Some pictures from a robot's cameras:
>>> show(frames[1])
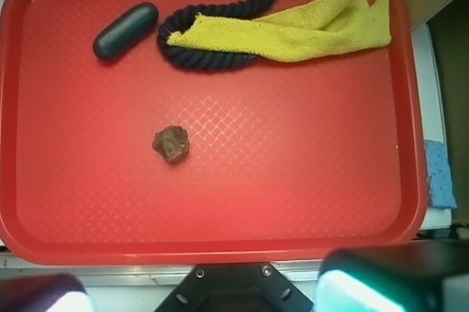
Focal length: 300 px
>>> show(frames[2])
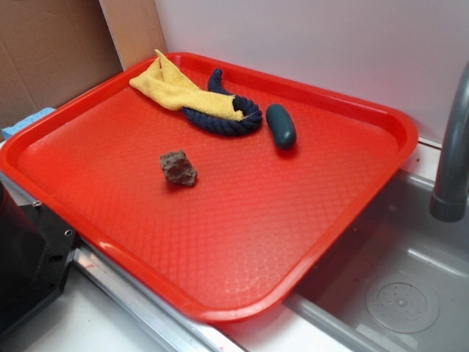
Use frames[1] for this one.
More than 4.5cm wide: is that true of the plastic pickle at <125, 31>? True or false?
false
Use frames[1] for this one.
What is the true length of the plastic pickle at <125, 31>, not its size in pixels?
about 7.4cm
